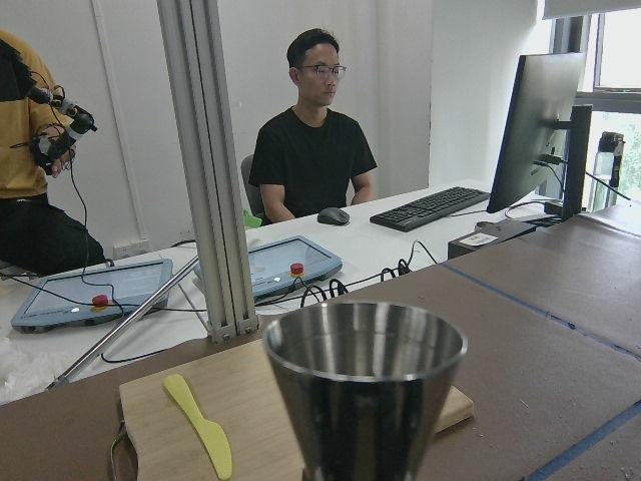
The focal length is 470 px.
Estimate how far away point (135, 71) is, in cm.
222.2
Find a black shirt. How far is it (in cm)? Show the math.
Pixel: (312, 160)
Opposite edges: (265, 124), (347, 185)
Span in pixels = sqrt((347 - 265)^2 + (185 - 124)^2) = 102 px
True span: about 40.5 cm
Distance from the camera = focal length * true span / span in pixels = 470 * 40.5 / 102 = 186.6 cm
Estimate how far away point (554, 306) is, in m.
0.696
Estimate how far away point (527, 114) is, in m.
0.951
